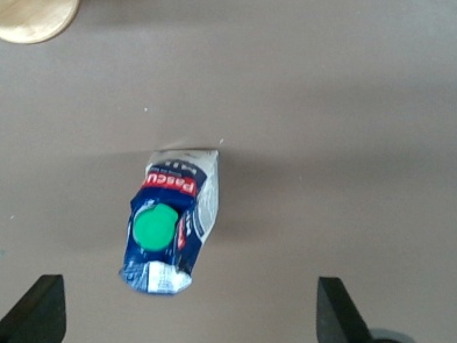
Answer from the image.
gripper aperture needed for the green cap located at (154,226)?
1.4in
